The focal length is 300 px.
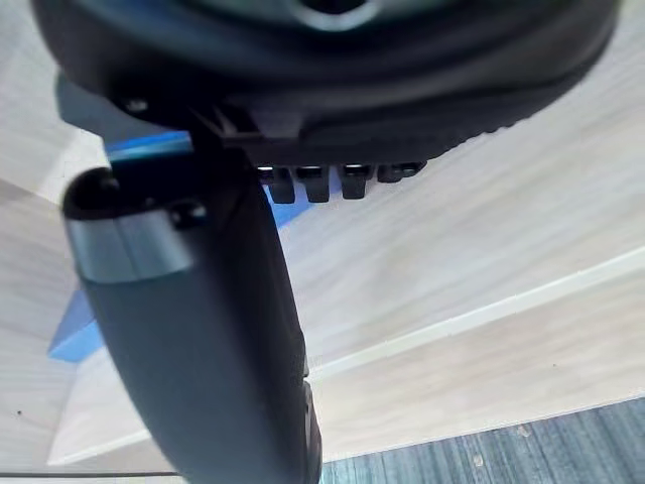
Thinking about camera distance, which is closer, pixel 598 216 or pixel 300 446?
pixel 300 446

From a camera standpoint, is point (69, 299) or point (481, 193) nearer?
point (481, 193)

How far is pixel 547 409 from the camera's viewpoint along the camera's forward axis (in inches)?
16.42

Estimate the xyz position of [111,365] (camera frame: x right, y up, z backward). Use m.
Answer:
(-0.249, -0.136, -0.343)

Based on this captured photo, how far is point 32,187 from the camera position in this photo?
0.445m

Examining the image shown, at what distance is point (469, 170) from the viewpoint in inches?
6.07

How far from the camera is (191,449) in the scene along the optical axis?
6.3 cm

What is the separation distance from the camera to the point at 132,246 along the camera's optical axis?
0.155ft

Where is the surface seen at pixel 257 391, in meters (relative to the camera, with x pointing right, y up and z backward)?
(-0.015, -0.030, -0.063)

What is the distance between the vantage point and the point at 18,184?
43.7 centimetres

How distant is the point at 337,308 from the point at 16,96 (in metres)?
0.467

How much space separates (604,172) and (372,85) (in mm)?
119

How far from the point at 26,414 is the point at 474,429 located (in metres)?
0.593

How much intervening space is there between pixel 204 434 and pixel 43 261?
0.531 metres

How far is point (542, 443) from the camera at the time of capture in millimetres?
425

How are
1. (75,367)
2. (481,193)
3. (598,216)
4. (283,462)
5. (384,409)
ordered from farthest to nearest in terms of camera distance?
1. (384,409)
2. (75,367)
3. (481,193)
4. (598,216)
5. (283,462)

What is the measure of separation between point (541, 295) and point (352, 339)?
83 millimetres

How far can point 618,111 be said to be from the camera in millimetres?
124

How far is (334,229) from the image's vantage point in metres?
0.194

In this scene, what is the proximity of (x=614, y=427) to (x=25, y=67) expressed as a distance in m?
0.840

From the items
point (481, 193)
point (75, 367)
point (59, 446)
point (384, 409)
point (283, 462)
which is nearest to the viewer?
point (283, 462)

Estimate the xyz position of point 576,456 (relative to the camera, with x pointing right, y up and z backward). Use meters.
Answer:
(0.332, -0.283, -0.399)

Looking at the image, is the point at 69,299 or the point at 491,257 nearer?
the point at 491,257
